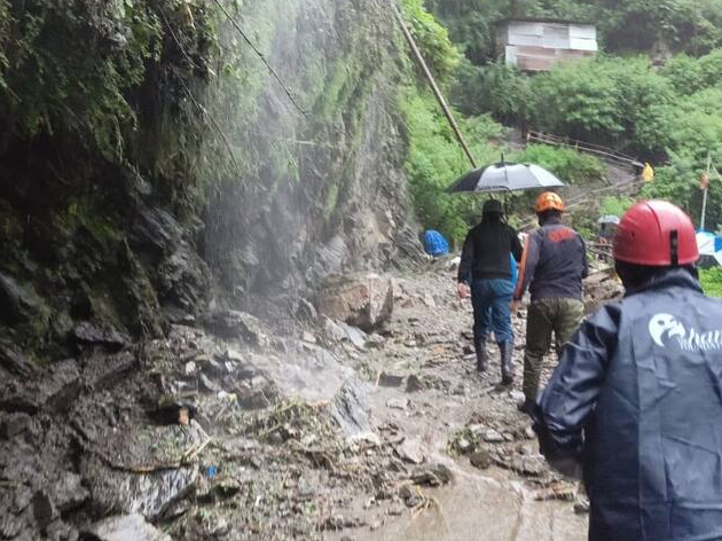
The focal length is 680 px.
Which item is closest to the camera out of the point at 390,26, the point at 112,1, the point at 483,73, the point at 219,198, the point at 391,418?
the point at 112,1

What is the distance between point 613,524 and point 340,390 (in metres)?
3.81

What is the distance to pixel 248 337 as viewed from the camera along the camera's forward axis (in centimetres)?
607

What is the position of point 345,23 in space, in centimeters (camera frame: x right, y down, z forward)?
(-19, -299, 822)

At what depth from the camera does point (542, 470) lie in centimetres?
459

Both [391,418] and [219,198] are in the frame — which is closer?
[391,418]

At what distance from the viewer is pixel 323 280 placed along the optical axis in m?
8.99

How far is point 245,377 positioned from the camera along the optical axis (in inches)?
205

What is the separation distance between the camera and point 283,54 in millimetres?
6849

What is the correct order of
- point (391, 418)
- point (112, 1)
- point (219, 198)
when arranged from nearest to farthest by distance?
point (112, 1)
point (391, 418)
point (219, 198)

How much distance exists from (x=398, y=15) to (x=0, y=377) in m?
7.66

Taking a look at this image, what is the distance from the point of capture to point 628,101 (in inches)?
1309

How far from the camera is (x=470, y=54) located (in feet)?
124

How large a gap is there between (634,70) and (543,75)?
4580 millimetres

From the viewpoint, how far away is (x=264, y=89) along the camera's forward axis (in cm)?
653

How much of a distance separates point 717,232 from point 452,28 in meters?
19.7

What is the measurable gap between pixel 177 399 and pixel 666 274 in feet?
11.7

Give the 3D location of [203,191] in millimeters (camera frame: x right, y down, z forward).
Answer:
(-1454, -725, 6273)

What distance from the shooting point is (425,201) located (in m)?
16.4

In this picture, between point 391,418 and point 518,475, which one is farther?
point 391,418

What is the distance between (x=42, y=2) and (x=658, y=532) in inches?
138

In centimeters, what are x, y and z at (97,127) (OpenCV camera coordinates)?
(-160, -87, 415)

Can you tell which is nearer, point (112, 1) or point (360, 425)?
point (112, 1)
